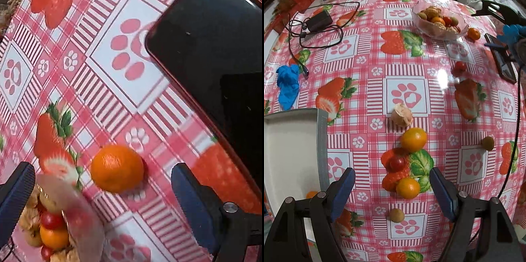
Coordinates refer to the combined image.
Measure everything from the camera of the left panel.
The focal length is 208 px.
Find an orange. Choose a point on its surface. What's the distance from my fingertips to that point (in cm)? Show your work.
Where the fingertips would meet: at (103, 165), depth ≈ 12.9 cm
Orange: at (117, 168), depth ≈ 13.1 cm
Forward = object depth − fingertip depth = 13.1 − 12.9 = 0.2 cm
Right of the fingertips ≈ 0.9 cm
Down from the fingertips ≈ 0.3 cm
Straight-line distance = √(forward² + right² + down²) = √(0.2² + 0.9² + 0.3²) = 1.0 cm
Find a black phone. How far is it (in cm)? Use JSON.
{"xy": [258, 88], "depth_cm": 9.1}
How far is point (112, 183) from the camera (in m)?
0.133
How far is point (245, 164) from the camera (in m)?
0.097
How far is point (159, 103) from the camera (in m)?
0.141
